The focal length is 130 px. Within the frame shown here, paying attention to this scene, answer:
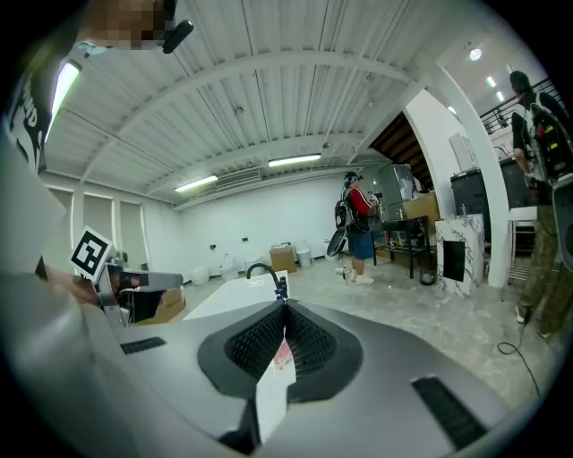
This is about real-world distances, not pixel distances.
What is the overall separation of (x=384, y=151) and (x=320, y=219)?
2.726 meters

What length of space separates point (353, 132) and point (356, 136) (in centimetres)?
12.1

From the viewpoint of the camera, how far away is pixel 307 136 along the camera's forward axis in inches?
100.68

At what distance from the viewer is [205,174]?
3053mm

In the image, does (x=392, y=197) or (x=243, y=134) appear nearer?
(x=243, y=134)

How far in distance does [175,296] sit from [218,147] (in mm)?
2942

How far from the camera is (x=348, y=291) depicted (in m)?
1.801

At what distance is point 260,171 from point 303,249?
8.466 feet

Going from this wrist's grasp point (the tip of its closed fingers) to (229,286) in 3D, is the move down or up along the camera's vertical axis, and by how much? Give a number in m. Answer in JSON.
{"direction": "down", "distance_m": 0.554}

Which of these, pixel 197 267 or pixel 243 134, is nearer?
pixel 243 134

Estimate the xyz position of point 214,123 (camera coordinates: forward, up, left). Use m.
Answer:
(1.715, 1.733, 1.180)

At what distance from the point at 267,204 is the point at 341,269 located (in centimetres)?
278.9

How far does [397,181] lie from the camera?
2.299 metres

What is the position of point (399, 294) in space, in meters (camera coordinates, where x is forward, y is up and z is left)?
(1.291, -0.809, -1.403)

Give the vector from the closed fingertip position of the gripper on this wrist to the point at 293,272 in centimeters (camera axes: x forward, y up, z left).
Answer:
(320.2, -102.3, -17.1)

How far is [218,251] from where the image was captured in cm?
399.5

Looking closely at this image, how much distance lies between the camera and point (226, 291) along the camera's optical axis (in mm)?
1205

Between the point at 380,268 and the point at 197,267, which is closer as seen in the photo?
the point at 380,268

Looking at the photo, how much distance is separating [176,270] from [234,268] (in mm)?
1850

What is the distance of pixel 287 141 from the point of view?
2.543m

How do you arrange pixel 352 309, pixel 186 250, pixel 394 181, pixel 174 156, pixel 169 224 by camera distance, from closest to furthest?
pixel 352 309 → pixel 174 156 → pixel 394 181 → pixel 169 224 → pixel 186 250

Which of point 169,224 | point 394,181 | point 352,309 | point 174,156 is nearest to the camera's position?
point 352,309

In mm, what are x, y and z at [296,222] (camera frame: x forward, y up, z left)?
(4124, 230, -310)

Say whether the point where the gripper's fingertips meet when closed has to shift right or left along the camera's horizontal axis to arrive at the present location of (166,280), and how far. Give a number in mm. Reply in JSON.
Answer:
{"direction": "left", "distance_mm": 188}

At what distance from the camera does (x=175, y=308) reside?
1.748 meters

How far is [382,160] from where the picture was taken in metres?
3.530

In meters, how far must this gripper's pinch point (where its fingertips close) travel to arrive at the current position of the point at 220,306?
1.093
